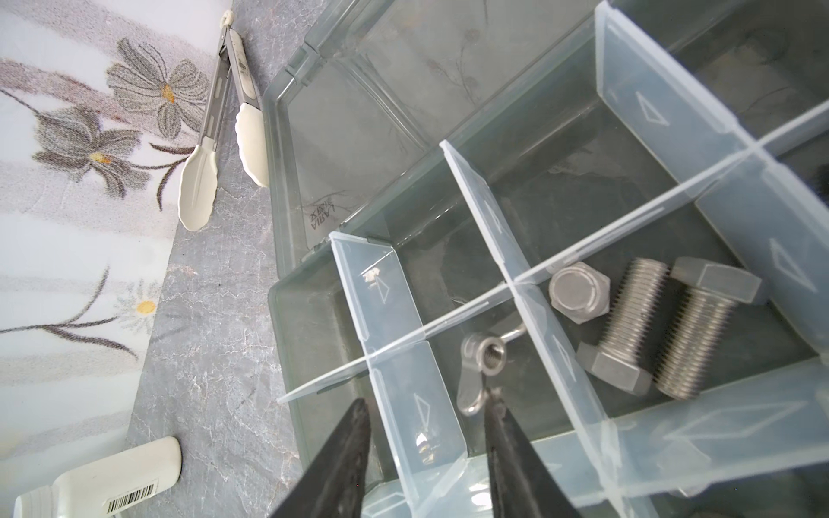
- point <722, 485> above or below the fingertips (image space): below
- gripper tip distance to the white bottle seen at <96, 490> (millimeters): 389
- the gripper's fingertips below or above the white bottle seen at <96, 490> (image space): above
